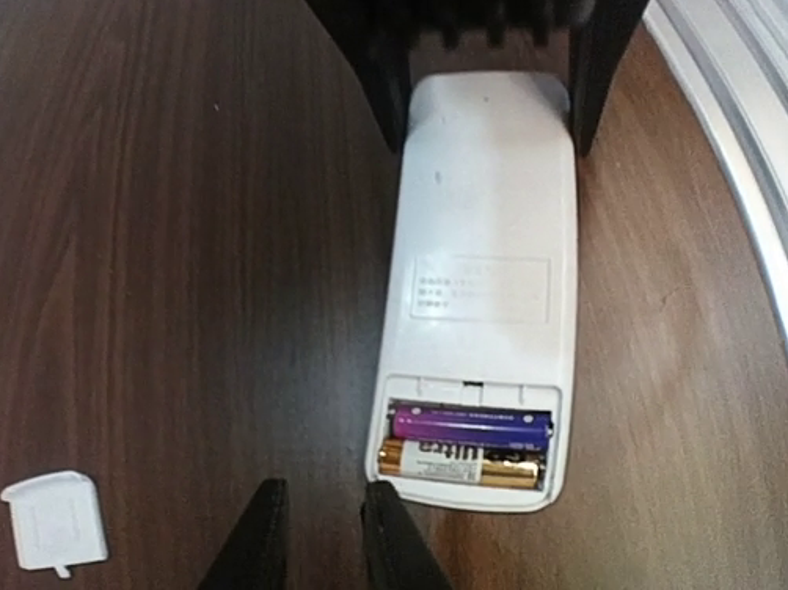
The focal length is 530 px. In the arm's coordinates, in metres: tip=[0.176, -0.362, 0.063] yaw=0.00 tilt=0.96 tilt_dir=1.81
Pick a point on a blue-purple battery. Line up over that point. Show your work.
Blue-purple battery: at (481, 426)
Spot straight below the gripper: (389, 498)
Error right in the image ~ 0.029 m
Error up in the image ~ 0.018 m
Image right, in the arm's axes = (cos(yaw), sin(yaw)) = (cos(0.00), sin(0.00)) = (1.000, 0.000)
Image up, in the arm's axes = (-sin(yaw), cos(yaw)) = (0.000, 1.000)
Move = error right * image right + error up * image up = 0.029 * (1.000, 0.000) + 0.018 * (0.000, 1.000) = (0.029, 0.018) m
Target = tip + move = (0.176, -0.362) + (0.029, 0.018) = (0.205, -0.344) m
Length of the move = sqrt(0.029**2 + 0.018**2) = 0.034 m
Lined up before moving (within 0.02 m)? 0.034 >= 0.02, so no
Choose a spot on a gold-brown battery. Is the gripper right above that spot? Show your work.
Gold-brown battery: at (449, 463)
Spot straight below the gripper: (389, 498)
Error right in the image ~ 0.019 m
Error up in the image ~ 0.009 m
Image right, in the arm's axes = (cos(yaw), sin(yaw)) = (cos(0.00), sin(0.00)) = (1.000, 0.000)
Image up, in the arm's axes = (-sin(yaw), cos(yaw)) = (0.000, 1.000)
Move = error right * image right + error up * image up = 0.019 * (1.000, 0.000) + 0.009 * (0.000, 1.000) = (0.019, 0.009) m
Target = tip + move = (0.176, -0.362) + (0.019, 0.009) = (0.195, -0.353) m
Length of the move = sqrt(0.019**2 + 0.009**2) = 0.021 m
Lined up (within 0.02 m)? 0.021 >= 0.02, so no
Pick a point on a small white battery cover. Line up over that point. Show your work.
Small white battery cover: at (54, 507)
Spot straight below the gripper: (389, 498)
Error right in the image ~ -0.130 m
Error up in the image ~ -0.014 m
Image right, in the arm's axes = (cos(yaw), sin(yaw)) = (cos(0.00), sin(0.00)) = (1.000, 0.000)
Image up, in the arm's axes = (-sin(yaw), cos(yaw)) = (0.000, 1.000)
Move = error right * image right + error up * image up = -0.130 * (1.000, 0.000) + (-0.014) * (0.000, 1.000) = (-0.130, -0.014) m
Target = tip + move = (0.176, -0.362) + (-0.130, -0.014) = (0.046, -0.376) m
Length of the move = sqrt((-0.130)**2 + (-0.014)**2) = 0.131 m
Lined up before moving (within 0.02 m)? 0.131 >= 0.02, so no
